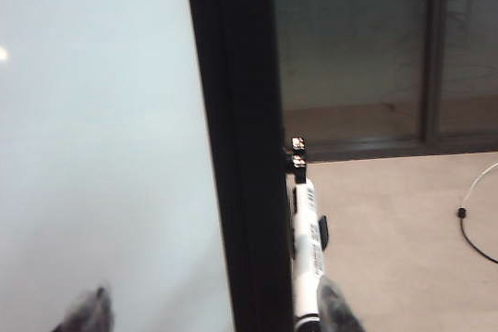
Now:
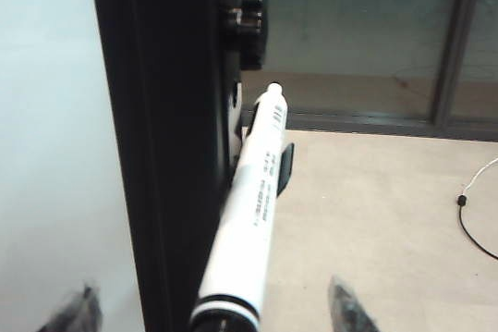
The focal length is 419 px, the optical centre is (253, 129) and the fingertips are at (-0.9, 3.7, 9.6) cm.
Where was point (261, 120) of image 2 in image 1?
[302, 202]
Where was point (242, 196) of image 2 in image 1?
[304, 257]
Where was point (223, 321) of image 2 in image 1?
[314, 326]
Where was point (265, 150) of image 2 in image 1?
[309, 223]
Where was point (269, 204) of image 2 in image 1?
[321, 259]
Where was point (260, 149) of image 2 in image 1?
[306, 223]
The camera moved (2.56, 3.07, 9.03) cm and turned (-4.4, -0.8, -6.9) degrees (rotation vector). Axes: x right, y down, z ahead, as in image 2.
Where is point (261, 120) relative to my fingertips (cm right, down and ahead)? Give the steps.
In image 1: (302, 202)
Lens distortion: small
Corrected for the turn = (302, 202) rotated by (4.4, 0.8, 6.9) degrees = (300, 175)
Parallax in y = 175 - 120 = 55 px
Pixels from centre = 175 - 129 = 46 px
Depth = (focal length * move down - pixels from centre * move ahead) / parallax = (419 * 3.07 - 46 * 9.03) / 55 = (1286.33 - 415.38) / 55 = 870.95 / 55 = 15.8 cm
Right of the camera = (x - centre x) * depth / focal length = (261 - 253) * 15.8 / 419 = 0.3 cm
Down from the camera = (y - centre y) * depth / focal length = (120 - 129) * 15.8 / 419 = -0.3 cm
From the fingertips = (right, down, depth) - fingertips = (0.3, -0.3, 15.8) - (-0.9, 3.7, 9.6) = (1.2, -4.0, 6.2) cm
Between the fingers? no
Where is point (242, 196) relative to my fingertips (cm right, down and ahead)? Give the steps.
In image 1: (304, 257)
Lens distortion: small
Corrected for the turn = (304, 257) rotated by (4.4, 0.8, 6.9) degrees = (295, 228)
Parallax in x = 295 - 242 = 53 px
Pixels from centre = 295 - 253 = 42 px
Depth = (focal length * move right - pixels from centre * move ahead) / parallax = (419 * 2.56 - 42 * 9.03) / 53 = (1072.64 - 379.26) / 53 = 693.38 / 53 = 13.1 cm
Right of the camera = (x - centre x) * depth / focal length = (242 - 253) * 13.1 / 419 = -0.3 cm
Down from the camera = (y - centre y) * depth / focal length = (196 - 129) * 13.1 / 419 = 2.1 cm
From the fingertips = (right, down, depth) - fingertips = (-0.3, 2.1, 13.1) - (-0.9, 3.7, 9.6) = (0.6, -1.6, 3.5) cm
Between the fingers? no
